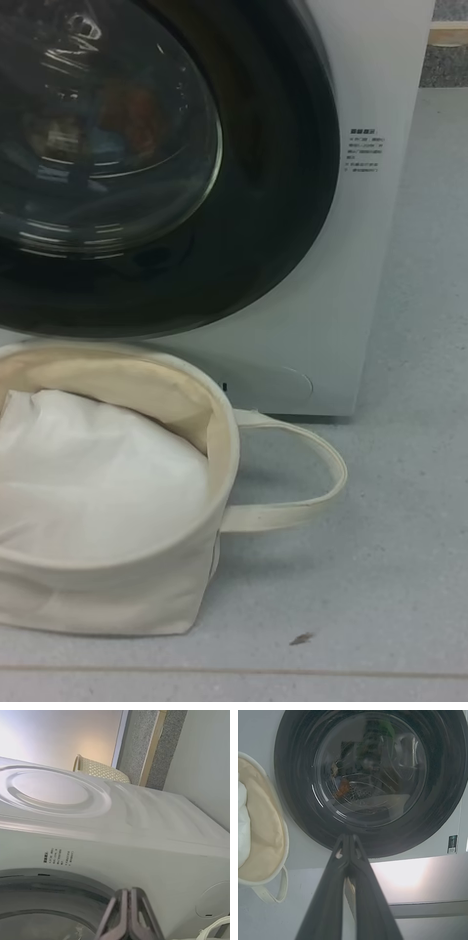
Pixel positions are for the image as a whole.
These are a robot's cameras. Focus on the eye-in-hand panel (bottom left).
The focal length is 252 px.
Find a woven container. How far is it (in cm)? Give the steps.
Pixel: (101, 769)
Endpoints: (74, 762), (126, 775)
Apparent span = √((126 - 74)² + (775 - 762)²) = 54 px
True span ≈ 23.8 cm
Depth = focal length × true span / apparent span = 252 × 23.8 / 54 = 111.1 cm
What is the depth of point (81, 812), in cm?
50.8
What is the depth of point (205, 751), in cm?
85.4
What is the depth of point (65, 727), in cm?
117.9
